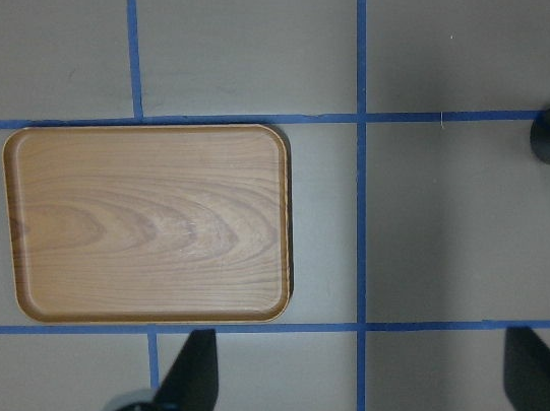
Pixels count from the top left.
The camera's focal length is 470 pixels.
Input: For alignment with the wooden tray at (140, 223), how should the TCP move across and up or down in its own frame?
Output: The gripper should go 21.4 centimetres to the left and 4.1 centimetres down.
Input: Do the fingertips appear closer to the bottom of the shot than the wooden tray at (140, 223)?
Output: Yes.
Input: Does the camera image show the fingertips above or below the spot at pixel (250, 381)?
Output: In the camera image, the fingertips are above the spot at pixel (250, 381).
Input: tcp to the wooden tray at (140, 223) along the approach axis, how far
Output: Something like 36.3 centimetres.
